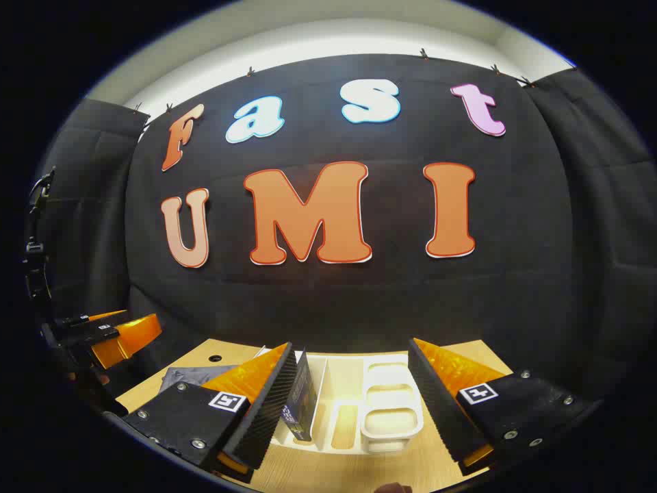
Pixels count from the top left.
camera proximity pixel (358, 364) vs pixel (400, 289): pixel (358, 364)
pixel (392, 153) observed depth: 0.49 m
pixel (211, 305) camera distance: 0.67 m
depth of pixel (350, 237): 0.55 m
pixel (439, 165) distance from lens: 0.47 m
